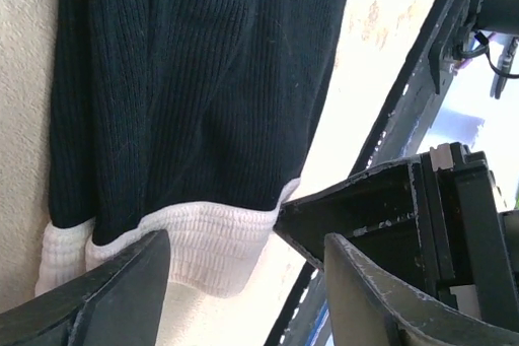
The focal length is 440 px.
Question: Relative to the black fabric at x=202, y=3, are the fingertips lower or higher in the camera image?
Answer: lower

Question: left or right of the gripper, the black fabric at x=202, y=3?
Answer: left

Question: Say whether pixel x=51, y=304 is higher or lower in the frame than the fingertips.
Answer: lower

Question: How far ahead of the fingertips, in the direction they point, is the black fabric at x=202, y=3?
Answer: 0.034 metres

